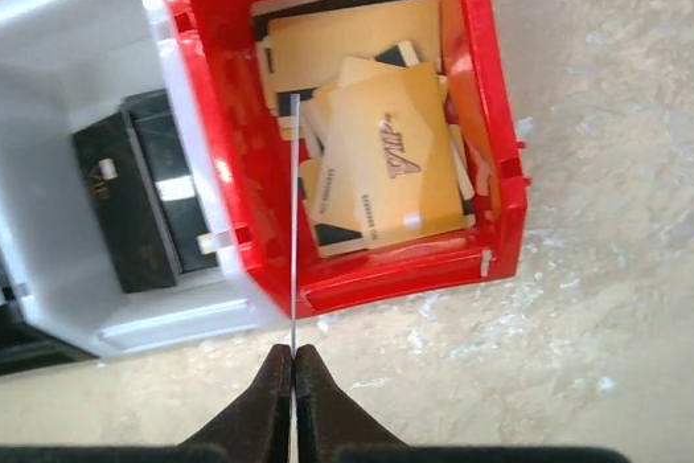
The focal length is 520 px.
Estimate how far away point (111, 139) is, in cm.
29.1
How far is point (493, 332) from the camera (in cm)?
29.8
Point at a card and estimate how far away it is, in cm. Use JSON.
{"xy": [402, 173], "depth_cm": 27.1}
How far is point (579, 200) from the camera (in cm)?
27.0
